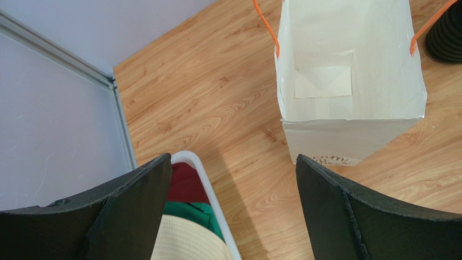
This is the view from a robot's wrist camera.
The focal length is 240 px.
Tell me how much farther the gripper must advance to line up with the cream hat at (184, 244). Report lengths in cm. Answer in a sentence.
Along the tool axis, the cream hat at (184, 244) sits beyond the tool tip by 1.0 cm.

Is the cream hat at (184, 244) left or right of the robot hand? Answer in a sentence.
In this image, the cream hat at (184, 244) sits on the gripper's left.

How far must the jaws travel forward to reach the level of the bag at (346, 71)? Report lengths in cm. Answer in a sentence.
Along the gripper's pointing direction, the bag at (346, 71) lies ahead of the fingertips by 32.4 cm.

